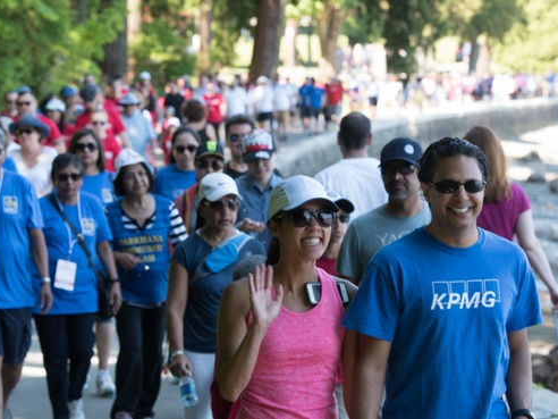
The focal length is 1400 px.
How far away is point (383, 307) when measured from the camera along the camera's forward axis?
434 cm

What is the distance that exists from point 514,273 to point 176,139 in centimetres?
558

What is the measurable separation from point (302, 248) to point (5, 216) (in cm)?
332

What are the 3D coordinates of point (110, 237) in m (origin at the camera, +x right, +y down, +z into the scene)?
(-0.98, 0.16, 8.07)

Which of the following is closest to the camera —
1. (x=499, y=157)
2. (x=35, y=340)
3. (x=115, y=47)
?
(x=499, y=157)

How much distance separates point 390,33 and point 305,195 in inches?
1147

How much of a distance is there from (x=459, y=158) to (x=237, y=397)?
1051 mm

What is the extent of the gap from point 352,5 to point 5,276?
43.6m

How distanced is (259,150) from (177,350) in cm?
202

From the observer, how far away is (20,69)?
986 inches

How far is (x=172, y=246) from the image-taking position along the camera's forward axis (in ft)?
27.2

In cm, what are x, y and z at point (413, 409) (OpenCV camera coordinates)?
(42, 62, 438)

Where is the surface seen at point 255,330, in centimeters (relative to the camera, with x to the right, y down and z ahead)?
(-7, 38, 440)

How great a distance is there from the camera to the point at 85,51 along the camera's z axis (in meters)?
27.2

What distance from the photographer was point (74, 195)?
800 cm

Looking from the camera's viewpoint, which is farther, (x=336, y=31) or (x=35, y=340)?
(x=336, y=31)

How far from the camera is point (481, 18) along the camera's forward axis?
59.7 metres

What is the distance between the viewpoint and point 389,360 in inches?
175

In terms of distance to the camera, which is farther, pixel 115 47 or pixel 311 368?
pixel 115 47

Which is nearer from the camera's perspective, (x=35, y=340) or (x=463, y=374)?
(x=463, y=374)

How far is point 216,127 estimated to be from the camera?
28244 mm

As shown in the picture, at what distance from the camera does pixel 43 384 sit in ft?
31.7

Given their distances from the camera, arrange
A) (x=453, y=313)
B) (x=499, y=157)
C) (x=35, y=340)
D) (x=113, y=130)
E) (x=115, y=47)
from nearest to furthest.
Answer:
(x=453, y=313), (x=499, y=157), (x=35, y=340), (x=113, y=130), (x=115, y=47)
